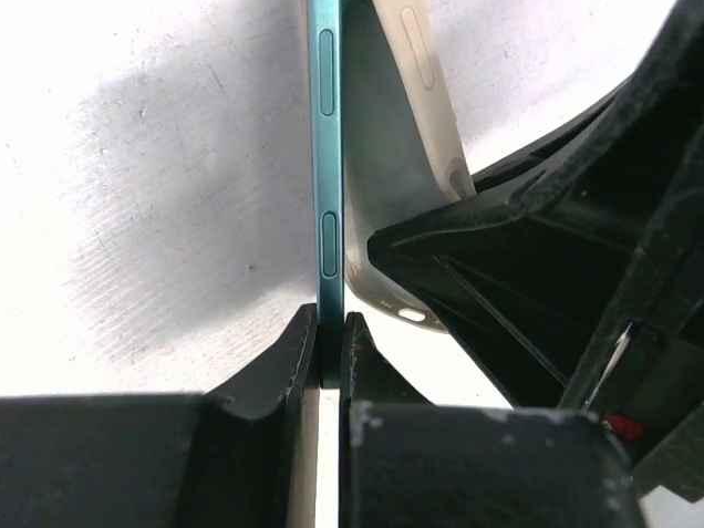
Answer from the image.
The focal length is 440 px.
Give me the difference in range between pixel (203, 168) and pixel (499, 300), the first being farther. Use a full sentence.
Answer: The depth gap between pixel (499, 300) and the farther pixel (203, 168) is 0.045 meters.
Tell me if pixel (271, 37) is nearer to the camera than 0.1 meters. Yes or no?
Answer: no
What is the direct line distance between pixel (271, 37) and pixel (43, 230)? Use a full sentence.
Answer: Measured in 3D, the distance from pixel (271, 37) to pixel (43, 230) is 0.102 meters.
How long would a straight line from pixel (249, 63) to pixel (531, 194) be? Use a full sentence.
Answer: The segment joining pixel (249, 63) and pixel (531, 194) has a length of 0.114 meters.
